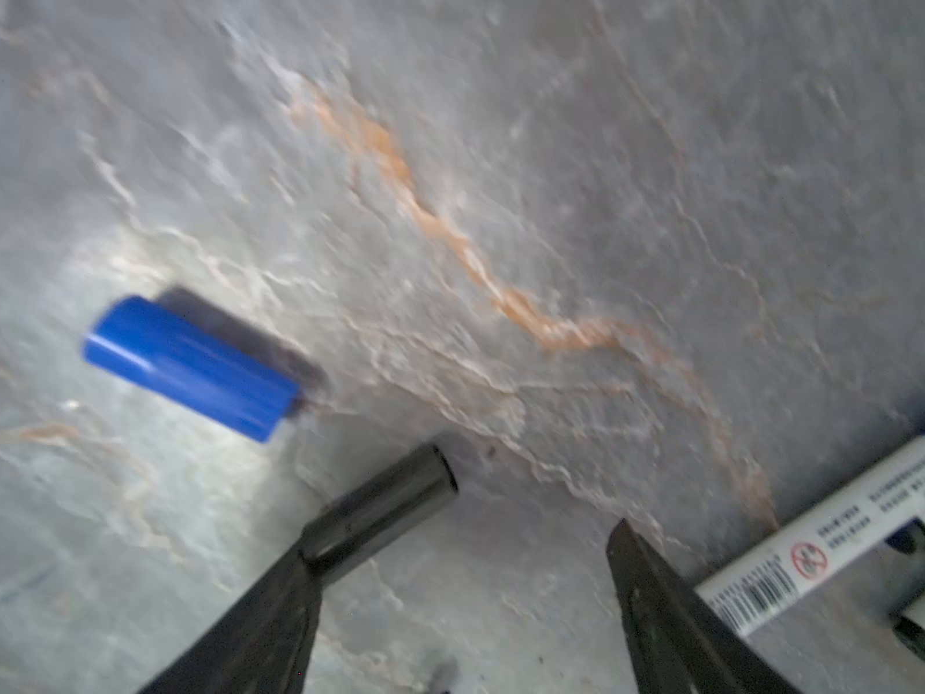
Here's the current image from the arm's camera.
1. Tell me: right or left, which way does the blue pen cap seen at (190, 366) have to move to be centred across the width of the photo?
A) right
B) left
A) right
2. Toward which side of the frame must the black pen cap seen at (388, 510) be moved to get to the blue pen cap seen at (190, 366)? Select left or right.
A) left
B) right
A) left
3. To land on the blue pen cap seen at (190, 366), should the black pen cap seen at (388, 510) move up or down on screen?
A) up
B) down
A) up
